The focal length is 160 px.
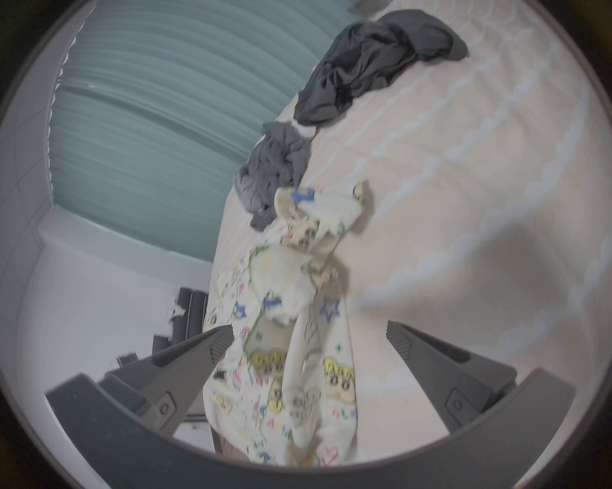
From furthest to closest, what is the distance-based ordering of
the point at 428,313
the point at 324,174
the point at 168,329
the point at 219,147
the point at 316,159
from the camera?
the point at 168,329 > the point at 219,147 > the point at 316,159 > the point at 324,174 > the point at 428,313

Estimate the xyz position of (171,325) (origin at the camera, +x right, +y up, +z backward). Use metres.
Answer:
(-1.623, -0.973, -1.528)

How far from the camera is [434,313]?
0.313 ft

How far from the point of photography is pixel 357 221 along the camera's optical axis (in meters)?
0.181

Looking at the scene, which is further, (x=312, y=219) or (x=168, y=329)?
(x=168, y=329)

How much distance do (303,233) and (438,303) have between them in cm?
13.3

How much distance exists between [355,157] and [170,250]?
98.77 inches

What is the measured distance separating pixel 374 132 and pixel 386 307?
231 mm

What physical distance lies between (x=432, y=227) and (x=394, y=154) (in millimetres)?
104

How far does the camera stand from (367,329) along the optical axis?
0.436 feet

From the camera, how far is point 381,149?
18.3 centimetres

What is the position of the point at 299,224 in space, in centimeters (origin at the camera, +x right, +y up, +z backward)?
(-0.7, 2.2, -17.5)

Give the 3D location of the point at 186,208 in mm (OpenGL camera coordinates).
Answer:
(-1275, 395, -1510)

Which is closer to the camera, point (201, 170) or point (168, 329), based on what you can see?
point (201, 170)

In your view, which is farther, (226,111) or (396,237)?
(226,111)

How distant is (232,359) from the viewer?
28.6cm

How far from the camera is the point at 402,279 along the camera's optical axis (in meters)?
0.124

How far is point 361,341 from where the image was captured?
133 mm

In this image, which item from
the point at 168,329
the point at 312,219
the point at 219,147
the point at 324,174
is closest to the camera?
the point at 312,219

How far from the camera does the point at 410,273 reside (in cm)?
12.0

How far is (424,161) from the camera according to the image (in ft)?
0.435

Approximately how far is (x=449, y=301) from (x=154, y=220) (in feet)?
7.652

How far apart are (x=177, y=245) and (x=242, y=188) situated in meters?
2.144
